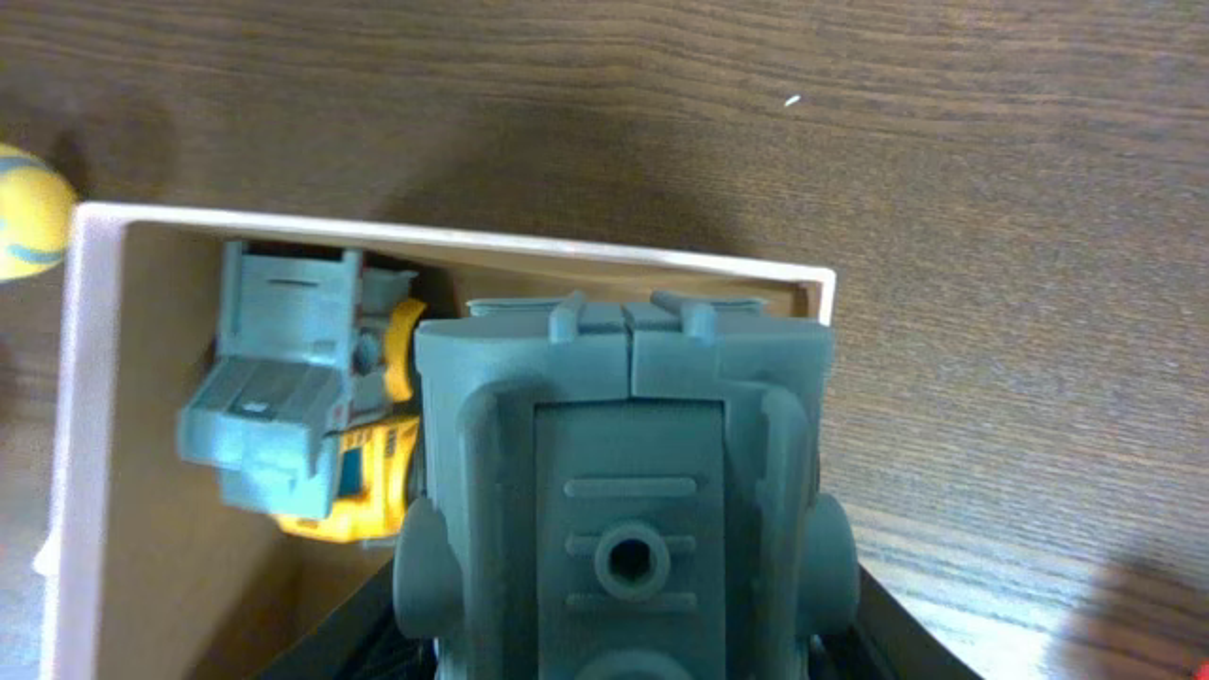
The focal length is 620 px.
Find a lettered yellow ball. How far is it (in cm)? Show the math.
Pixel: (34, 191)
Opposite edges: (37, 161), (37, 272)
Apparent size = 272 − 161 = 111 px
True size ≈ 4.6 cm
Distance from the camera = focal length × true size / apparent size = 620 × 4.6 / 111 = 25.7 cm
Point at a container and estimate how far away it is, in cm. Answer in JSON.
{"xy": [186, 592], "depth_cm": 19.2}
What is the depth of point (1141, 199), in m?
0.203
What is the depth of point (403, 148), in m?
0.251
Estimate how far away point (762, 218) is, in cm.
22.5
